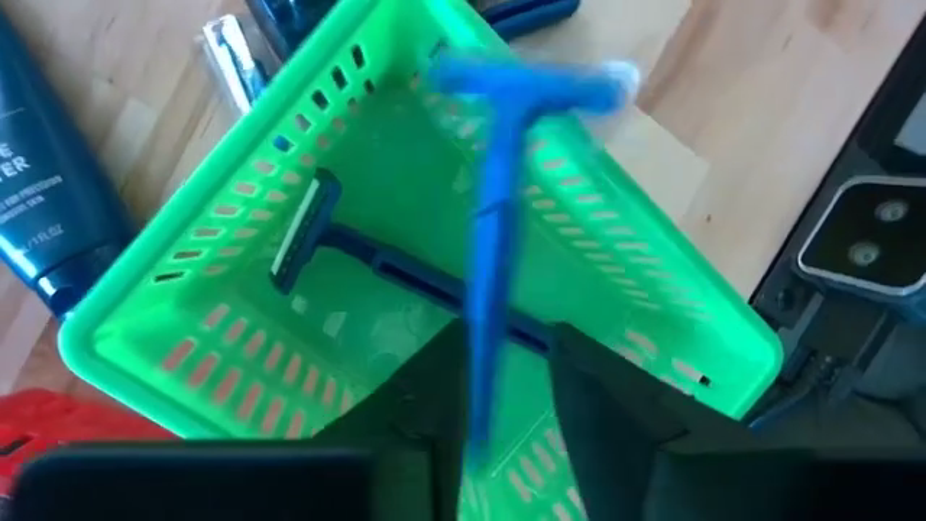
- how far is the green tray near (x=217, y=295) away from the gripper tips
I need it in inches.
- about 3.8 inches
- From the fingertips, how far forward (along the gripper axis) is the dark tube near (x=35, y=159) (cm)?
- about 2.8 centimeters
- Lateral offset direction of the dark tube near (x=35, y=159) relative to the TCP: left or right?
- left
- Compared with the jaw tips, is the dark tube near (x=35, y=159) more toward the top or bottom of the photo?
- top
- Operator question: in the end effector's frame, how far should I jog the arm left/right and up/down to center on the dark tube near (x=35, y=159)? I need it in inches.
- left: 4.9 inches, up: 1.6 inches
